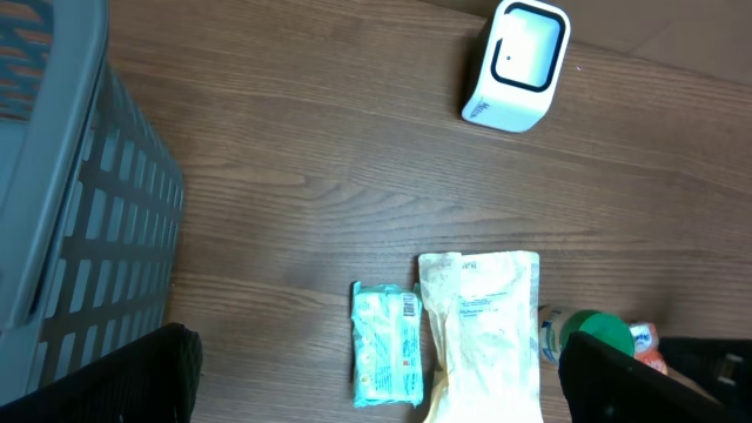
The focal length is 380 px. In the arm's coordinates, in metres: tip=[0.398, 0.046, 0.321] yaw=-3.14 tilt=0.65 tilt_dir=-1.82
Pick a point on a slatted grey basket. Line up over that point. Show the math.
Slatted grey basket: at (81, 235)
Spot straight below the gripper: (319, 292)
Error right in the picture ≈ -0.123 m
Error up in the picture ≈ 0.034 m
Picture right, in the arm's axes = (cos(yaw), sin(yaw)) = (cos(-3.14), sin(-3.14)) = (-1.000, -0.002)
Picture up, in the arm's axes = (-sin(yaw), cos(yaw)) = (0.002, -1.000)
Move = error right × picture right + error up × picture up = -0.123 × (-1.000, -0.002) + 0.034 × (0.002, -1.000) = (0.123, -0.034) m
Goal = tip + move = (0.398, 0.046) + (0.123, -0.034) = (0.521, 0.012) m
Length of the move = √(0.123² + (-0.034)²) = 0.128 m
Lined up to begin with (within 0.02 m)? 0.128 ≥ 0.02, so no
